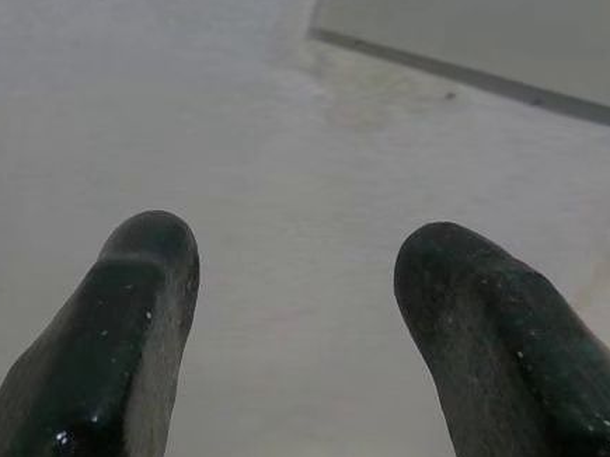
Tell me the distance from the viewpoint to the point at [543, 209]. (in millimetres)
about 406 mm

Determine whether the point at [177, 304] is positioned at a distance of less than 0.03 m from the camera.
no

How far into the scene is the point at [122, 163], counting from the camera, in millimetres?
about 335 mm

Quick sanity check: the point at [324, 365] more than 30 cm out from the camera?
yes

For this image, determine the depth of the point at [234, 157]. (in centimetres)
about 34.5 cm

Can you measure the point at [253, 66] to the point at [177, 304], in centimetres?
about 25.2 cm

